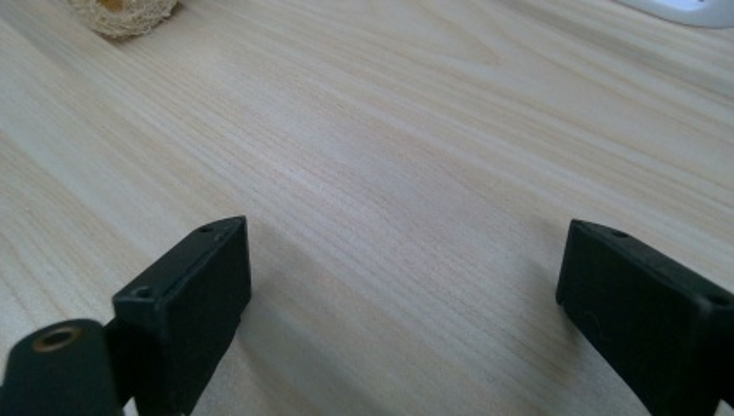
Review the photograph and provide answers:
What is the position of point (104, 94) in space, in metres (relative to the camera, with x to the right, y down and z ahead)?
(-0.095, -0.042, 0.136)

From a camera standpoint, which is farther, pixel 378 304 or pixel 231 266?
pixel 378 304

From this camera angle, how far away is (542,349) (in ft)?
0.312

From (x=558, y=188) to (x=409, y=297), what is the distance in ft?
0.195

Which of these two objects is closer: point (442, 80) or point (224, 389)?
point (224, 389)

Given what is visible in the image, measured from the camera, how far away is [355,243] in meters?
0.109

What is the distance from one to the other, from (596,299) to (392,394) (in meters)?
0.050

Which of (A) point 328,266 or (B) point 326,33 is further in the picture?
(B) point 326,33

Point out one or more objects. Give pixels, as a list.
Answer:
- rack (684, 9)

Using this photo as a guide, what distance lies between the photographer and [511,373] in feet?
0.303

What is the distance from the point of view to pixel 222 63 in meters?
0.144

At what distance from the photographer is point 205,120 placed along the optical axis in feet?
0.428

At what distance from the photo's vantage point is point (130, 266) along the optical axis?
0.105 meters

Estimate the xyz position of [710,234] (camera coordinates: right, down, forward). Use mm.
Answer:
(102, 8, 110)

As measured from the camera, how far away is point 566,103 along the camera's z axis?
0.134m

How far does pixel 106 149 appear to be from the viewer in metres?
0.125

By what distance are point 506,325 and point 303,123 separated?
8.9 centimetres

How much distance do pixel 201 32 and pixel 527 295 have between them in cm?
15.5
